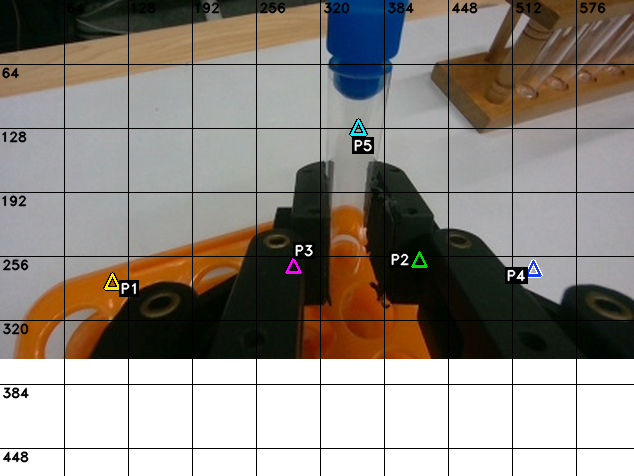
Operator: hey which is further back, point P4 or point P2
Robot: Point P4.
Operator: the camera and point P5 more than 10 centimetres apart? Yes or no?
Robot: No.
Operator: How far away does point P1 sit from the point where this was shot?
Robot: About 11.0 centimetres.
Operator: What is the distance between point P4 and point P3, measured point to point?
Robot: About 16.4 centimetres.
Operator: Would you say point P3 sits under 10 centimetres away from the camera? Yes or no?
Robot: Yes.
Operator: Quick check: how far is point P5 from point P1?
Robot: About 9.9 centimetres.
